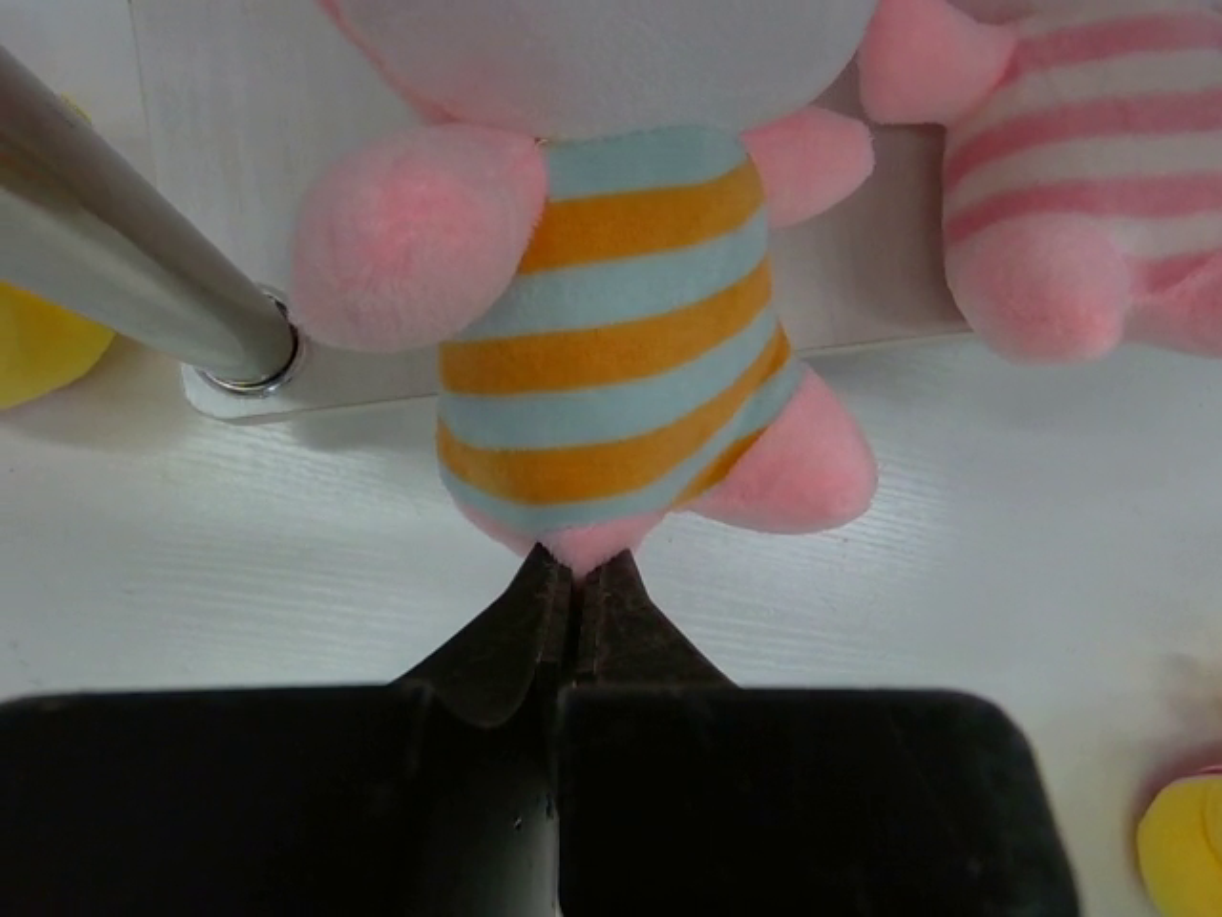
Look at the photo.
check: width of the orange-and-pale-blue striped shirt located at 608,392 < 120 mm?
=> yes
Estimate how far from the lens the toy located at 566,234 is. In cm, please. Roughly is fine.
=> 11 cm
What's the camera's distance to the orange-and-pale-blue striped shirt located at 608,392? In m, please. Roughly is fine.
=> 0.12 m
